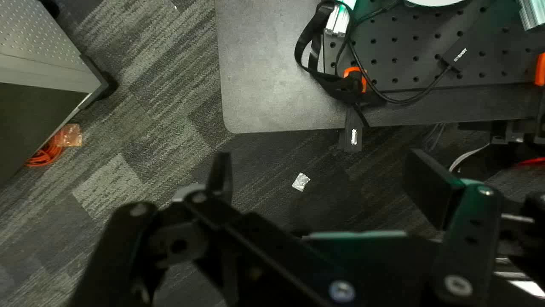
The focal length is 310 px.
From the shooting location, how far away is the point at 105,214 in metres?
1.402

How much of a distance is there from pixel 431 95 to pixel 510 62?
97mm

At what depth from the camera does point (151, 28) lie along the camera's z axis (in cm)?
133.5

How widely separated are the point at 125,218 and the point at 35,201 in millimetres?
1742

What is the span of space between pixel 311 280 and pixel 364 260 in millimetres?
21

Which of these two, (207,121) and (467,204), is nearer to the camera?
(467,204)

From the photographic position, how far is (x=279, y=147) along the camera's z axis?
1.290 metres

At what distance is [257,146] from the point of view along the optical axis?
4.280ft

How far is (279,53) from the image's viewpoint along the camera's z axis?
45.9 centimetres

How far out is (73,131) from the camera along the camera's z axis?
136.9 cm

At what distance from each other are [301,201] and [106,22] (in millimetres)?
1143

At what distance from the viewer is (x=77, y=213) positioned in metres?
1.427

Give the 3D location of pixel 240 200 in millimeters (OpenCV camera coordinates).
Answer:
(-139, 195, 1331)

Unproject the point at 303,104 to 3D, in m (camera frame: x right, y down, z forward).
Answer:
(0.044, -0.074, 0.457)

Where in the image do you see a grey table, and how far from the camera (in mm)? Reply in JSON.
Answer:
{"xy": [272, 77], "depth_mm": 462}

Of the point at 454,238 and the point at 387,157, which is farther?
the point at 387,157

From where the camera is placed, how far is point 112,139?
1.389m

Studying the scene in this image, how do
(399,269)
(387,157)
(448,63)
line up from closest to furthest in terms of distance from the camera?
(399,269) → (448,63) → (387,157)
